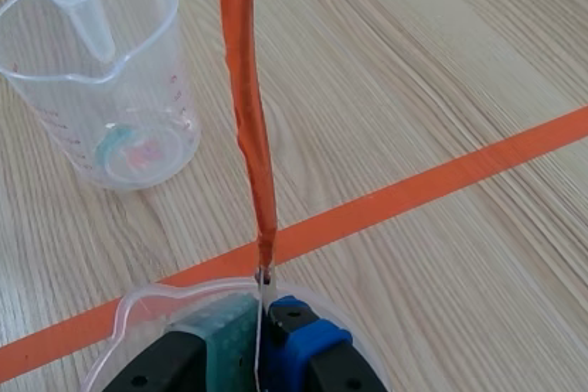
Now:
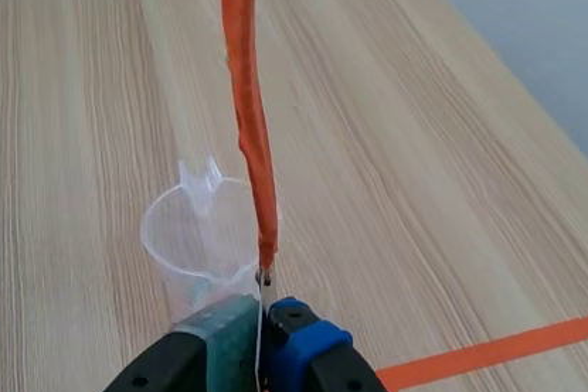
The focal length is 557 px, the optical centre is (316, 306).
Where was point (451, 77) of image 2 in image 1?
out of view
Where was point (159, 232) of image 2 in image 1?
[19, 53]
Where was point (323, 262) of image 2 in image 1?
[269, 87]
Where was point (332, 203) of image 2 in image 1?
[273, 20]
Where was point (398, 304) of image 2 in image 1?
[374, 118]
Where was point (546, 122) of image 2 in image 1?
out of view
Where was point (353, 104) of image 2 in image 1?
out of view
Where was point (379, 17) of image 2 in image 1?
out of view
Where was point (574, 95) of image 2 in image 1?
out of view
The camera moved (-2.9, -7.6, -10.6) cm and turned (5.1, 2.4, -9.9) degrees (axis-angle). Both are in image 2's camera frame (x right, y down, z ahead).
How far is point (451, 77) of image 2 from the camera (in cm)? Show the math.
Match in image 1: out of view, so can't triangulate
Estimated depth ≈ 62.9 cm
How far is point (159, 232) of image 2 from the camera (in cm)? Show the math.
Match in image 1: (19, 53)
Lens distortion: small
Corrected for the turn = (19, 53) rotated by (-5.1, -2.4, 9.9) degrees = (44, 58)
Disparity in y = 58 - 232 = -174 px
Pixels from centre = 58 - 306 = -248 px
Depth = (focal length × move down - pixels from centre × move ahead) / disparity = (557 × (-7.6) - (-248) × (-10.6)) / (-174) = (-4233.2 - 2628.8) / (-174) = -6862 / (-174) = 39.4 cm
